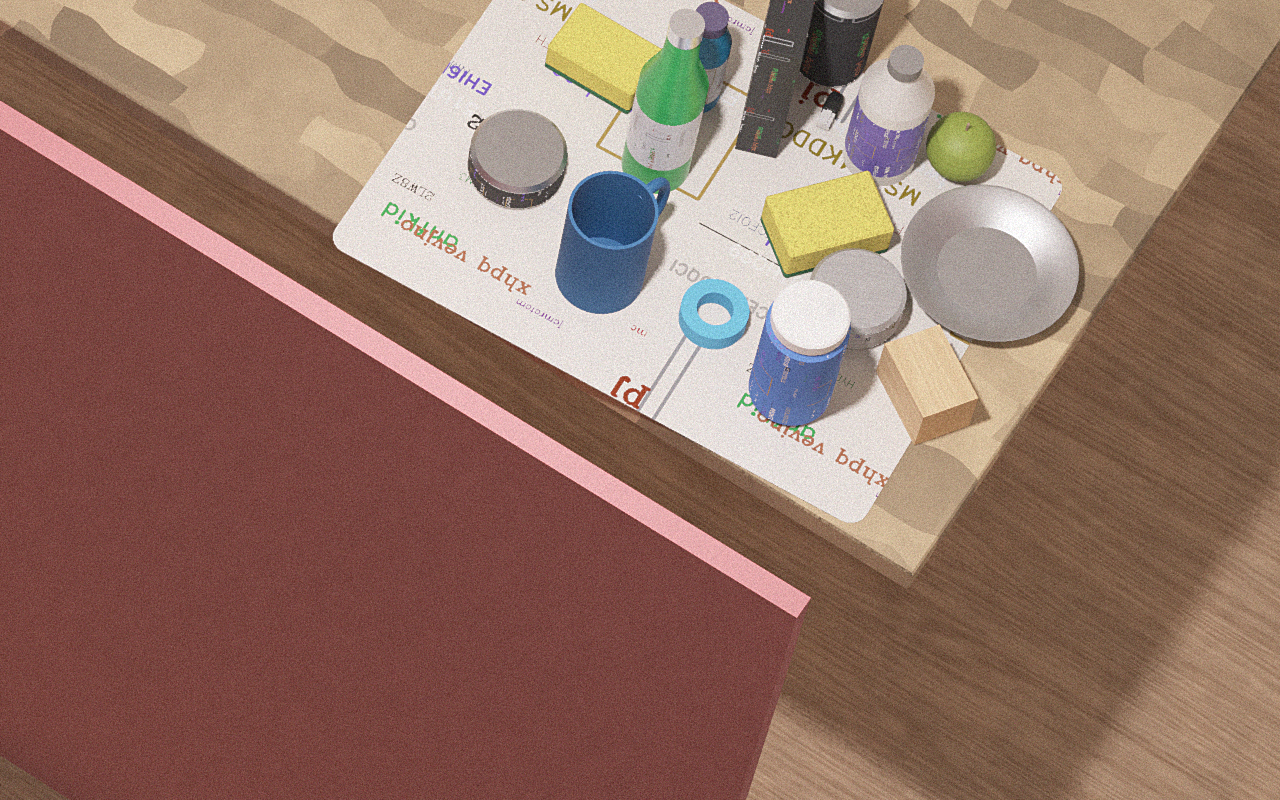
Q: Depth ordering question: pixel (1108, 310) in front of the bottle at pixel (889, 117) relative to the camera?
A: No
Q: Next, the distance between pixel (1021, 261) and the jar at pixel (800, 352). I need it in feet. Round it. Number only.
A: 1
Q: What distance is the block at pixel (926, 384) from the camera at? I need it in feet. Round it. Number only.
A: 15
Q: What's the z-distance of pixel (805, 339) from the camera? I need it in feet. Round it. Number only.
A: 15
Q: please estimate depth for the can at pixel (865, 293)
I need it in feet. Round it. Number only.
A: 15
